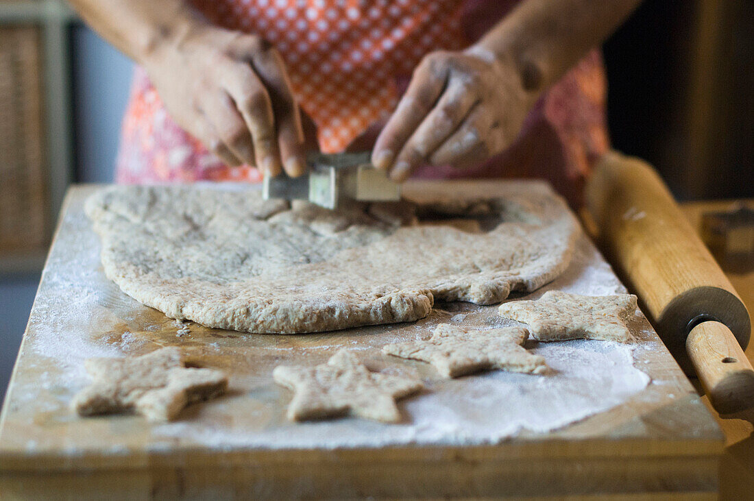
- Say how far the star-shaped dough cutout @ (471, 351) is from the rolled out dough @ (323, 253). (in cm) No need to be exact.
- Somewhere around 17 cm.
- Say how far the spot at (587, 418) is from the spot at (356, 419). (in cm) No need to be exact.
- Somewhere around 12 cm.
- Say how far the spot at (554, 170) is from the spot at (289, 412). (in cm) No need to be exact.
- Somewhere around 51 cm.
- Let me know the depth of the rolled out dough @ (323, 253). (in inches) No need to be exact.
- The camera is 28 in from the rolled out dough @ (323, 253).
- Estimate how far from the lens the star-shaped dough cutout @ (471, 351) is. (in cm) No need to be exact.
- 58 cm from the camera.
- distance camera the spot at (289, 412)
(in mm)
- That's 535 mm.
